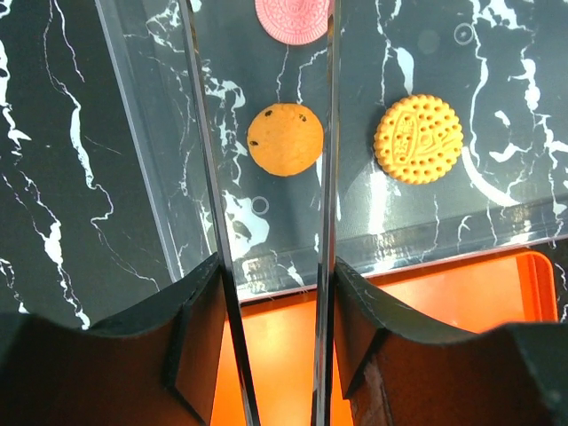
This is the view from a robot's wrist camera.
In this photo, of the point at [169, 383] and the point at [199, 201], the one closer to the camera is the point at [169, 383].
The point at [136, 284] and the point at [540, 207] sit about 26 cm from each other.
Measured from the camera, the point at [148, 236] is 22 cm away.
